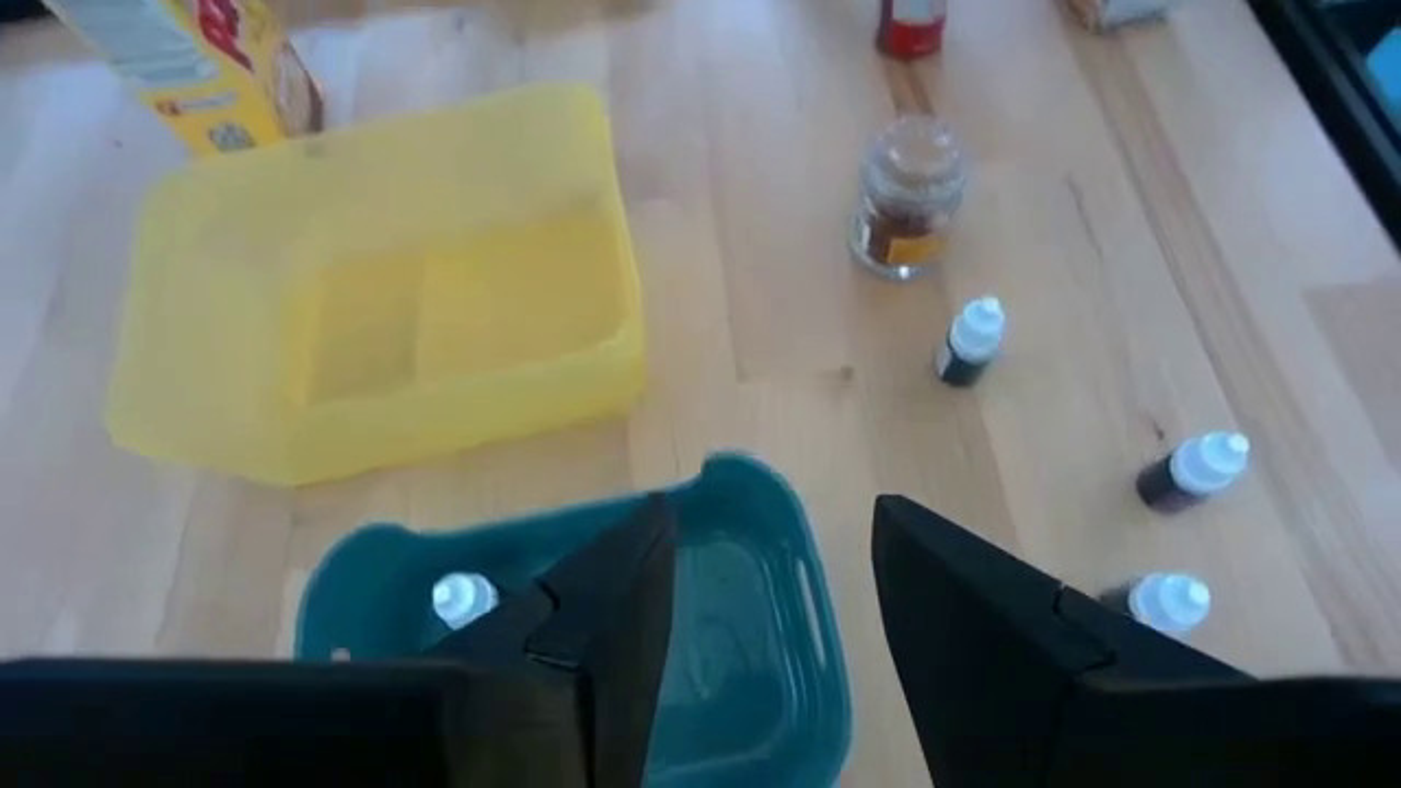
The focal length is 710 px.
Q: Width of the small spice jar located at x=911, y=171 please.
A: 0.037 m
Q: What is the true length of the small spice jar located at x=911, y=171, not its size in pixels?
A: 0.067 m
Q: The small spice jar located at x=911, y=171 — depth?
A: 0.263 m
